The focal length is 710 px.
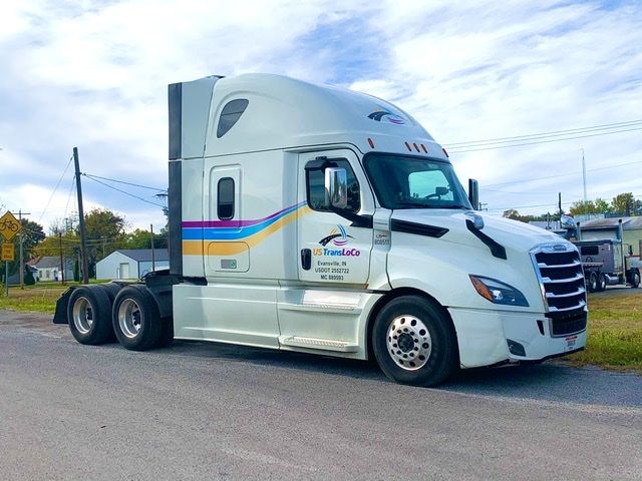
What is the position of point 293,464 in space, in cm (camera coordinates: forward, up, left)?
(521, -164, 20)

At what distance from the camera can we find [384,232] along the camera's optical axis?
822 cm

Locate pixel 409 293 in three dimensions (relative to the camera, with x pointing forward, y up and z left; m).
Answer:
(8.03, -0.59, -1.00)

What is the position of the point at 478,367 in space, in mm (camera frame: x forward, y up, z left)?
(7551, -1347, -1677)

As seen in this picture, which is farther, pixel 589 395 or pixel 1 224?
pixel 1 224

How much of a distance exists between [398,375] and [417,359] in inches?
12.1

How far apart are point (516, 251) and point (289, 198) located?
296cm

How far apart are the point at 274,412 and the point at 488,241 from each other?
2886 millimetres

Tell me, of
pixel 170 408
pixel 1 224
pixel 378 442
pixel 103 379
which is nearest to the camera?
pixel 378 442

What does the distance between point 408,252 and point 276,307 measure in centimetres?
204

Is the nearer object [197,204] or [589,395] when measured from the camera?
[589,395]

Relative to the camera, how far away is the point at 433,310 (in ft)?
25.3

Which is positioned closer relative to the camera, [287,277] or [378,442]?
[378,442]

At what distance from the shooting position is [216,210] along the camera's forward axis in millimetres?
9883

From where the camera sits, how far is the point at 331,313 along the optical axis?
28.1 ft

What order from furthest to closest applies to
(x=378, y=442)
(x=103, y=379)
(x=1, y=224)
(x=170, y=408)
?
(x=1, y=224) → (x=103, y=379) → (x=170, y=408) → (x=378, y=442)

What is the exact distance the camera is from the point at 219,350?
36.1 feet

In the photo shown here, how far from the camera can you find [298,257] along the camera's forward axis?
29.5 ft

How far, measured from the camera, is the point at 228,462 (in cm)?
529

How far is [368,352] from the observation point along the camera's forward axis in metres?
8.34

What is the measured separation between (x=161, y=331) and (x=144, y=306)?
0.46 meters

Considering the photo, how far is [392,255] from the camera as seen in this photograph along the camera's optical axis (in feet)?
26.6

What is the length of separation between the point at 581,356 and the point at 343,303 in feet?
10.7
